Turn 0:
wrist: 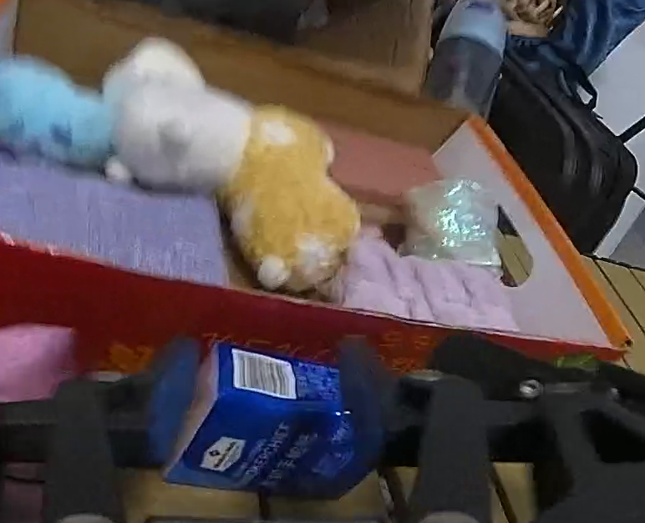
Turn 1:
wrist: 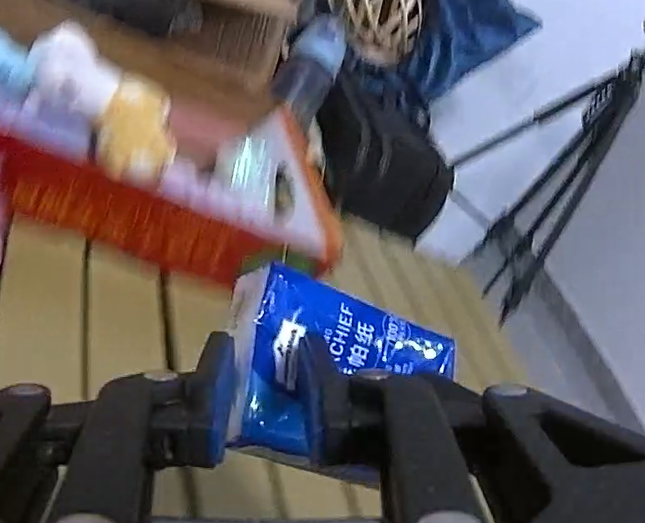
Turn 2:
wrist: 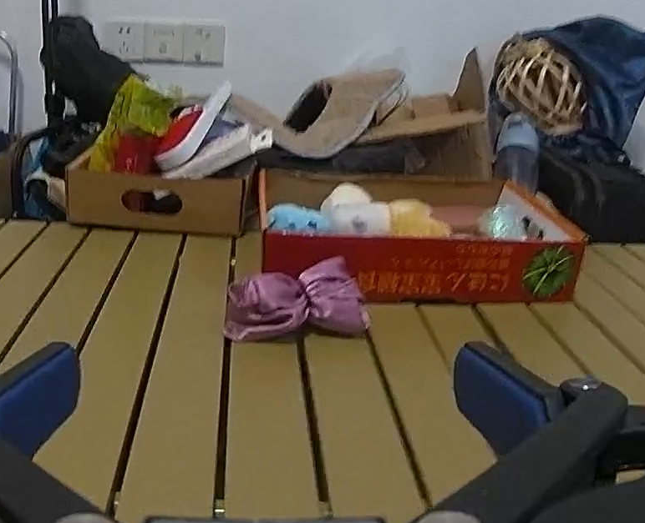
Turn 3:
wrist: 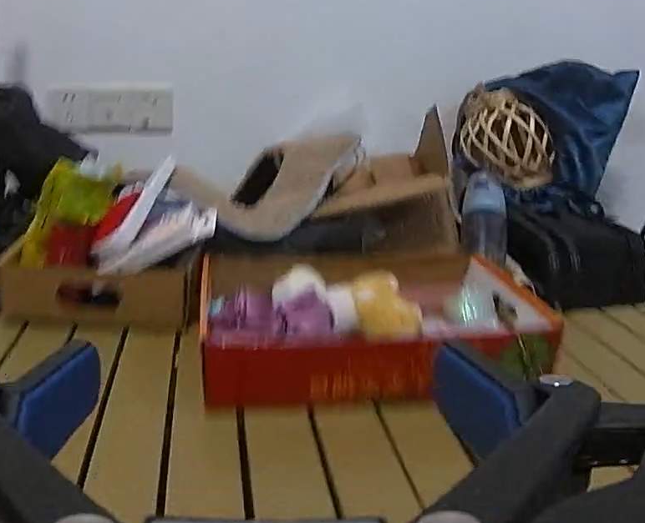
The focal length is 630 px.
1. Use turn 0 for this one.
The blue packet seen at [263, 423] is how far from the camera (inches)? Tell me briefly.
Maybe 7.3 inches.
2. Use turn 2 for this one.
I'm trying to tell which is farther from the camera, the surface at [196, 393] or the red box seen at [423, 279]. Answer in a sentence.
My answer is the red box seen at [423, 279].
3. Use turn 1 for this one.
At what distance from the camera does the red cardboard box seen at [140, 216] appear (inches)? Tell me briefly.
Around 15.7 inches.
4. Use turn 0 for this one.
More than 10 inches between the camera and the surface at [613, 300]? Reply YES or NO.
YES
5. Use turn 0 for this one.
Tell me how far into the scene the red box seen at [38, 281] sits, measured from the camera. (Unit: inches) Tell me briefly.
7.1 inches or so.
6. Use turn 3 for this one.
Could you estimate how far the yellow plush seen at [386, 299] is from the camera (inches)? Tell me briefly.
Depth: 24.9 inches.
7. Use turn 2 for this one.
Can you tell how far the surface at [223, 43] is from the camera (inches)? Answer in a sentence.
I'd estimate 48.6 inches.
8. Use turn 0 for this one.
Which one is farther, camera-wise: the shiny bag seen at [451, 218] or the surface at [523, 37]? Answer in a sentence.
The surface at [523, 37] is further away.
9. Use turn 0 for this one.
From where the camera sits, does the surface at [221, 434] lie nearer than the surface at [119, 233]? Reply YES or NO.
YES
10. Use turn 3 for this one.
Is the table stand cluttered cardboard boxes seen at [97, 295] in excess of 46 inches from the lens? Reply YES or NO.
NO
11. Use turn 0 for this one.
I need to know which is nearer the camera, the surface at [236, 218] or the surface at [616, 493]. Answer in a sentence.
The surface at [616, 493] is closer.
